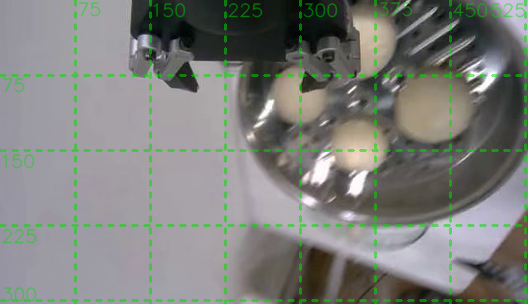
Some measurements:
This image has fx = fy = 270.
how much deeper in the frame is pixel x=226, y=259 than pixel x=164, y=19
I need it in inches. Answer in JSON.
{"estimate_in": 26.2}
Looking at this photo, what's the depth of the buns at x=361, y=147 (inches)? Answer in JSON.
{"estimate_in": 13.6}
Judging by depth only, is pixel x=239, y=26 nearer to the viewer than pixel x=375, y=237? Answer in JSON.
{"estimate": true}
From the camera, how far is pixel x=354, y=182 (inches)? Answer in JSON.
{"estimate_in": 16.7}
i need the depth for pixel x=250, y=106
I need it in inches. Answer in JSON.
{"estimate_in": 13.7}
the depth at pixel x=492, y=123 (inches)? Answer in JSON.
{"estimate_in": 11.8}
